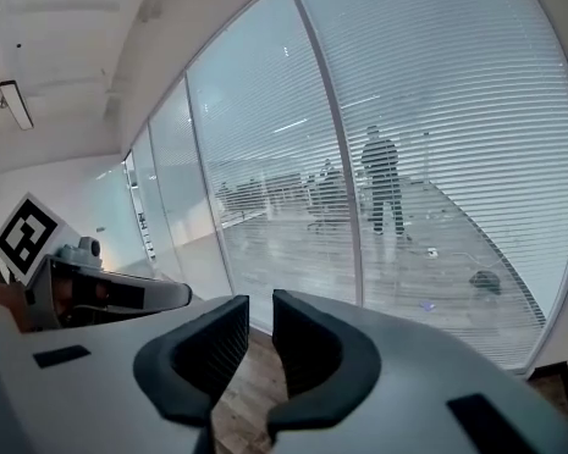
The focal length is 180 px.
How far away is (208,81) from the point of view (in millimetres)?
1043

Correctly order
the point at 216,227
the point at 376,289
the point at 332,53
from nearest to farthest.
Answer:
the point at 332,53 < the point at 376,289 < the point at 216,227

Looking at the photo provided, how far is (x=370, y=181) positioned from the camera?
765mm

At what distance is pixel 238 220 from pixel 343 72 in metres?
1.088

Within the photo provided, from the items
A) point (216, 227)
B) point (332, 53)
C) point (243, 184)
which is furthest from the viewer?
point (216, 227)

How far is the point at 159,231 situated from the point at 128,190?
1.724 meters

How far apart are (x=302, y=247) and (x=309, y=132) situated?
62.0cm

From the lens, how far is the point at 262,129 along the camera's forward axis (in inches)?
37.76

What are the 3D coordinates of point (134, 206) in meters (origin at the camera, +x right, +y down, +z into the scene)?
(-3.136, -0.356, 3.153)

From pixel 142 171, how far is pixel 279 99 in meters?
2.624

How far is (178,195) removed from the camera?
1727 mm

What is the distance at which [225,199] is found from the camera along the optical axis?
4.295 feet

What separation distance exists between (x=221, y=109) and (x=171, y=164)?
3.209 ft

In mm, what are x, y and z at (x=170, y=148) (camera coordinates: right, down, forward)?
(-1173, -806, 1584)

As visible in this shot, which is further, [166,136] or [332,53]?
[166,136]

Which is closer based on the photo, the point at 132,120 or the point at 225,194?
the point at 225,194

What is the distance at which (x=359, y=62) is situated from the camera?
23.41 inches

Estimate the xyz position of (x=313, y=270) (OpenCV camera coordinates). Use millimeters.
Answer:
(171, 252, 1075)

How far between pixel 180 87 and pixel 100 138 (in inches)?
97.40

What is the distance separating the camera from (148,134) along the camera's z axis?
1849mm

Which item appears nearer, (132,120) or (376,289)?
(376,289)

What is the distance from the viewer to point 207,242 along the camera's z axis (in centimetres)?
163.8

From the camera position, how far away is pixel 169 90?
4.399ft
